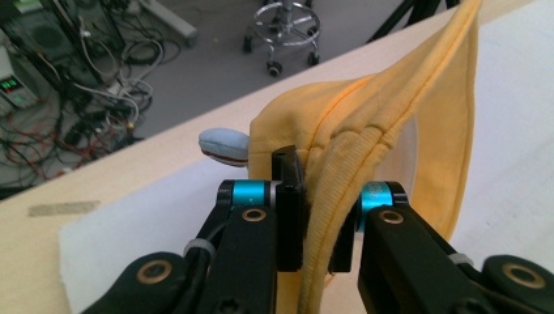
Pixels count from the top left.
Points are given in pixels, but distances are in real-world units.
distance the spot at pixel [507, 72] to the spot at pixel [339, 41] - 115.2 centimeters
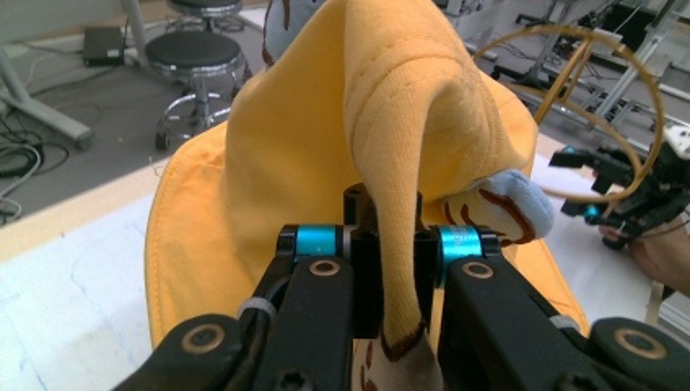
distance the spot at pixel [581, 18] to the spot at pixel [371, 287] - 402.2 centimeters
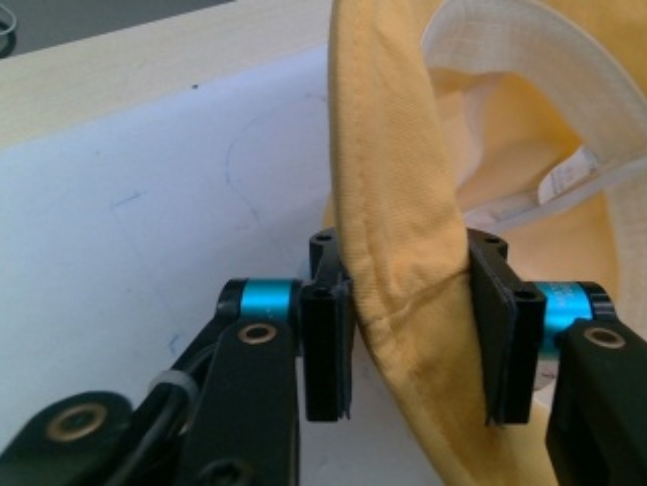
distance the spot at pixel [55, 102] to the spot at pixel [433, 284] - 23.4 centimeters
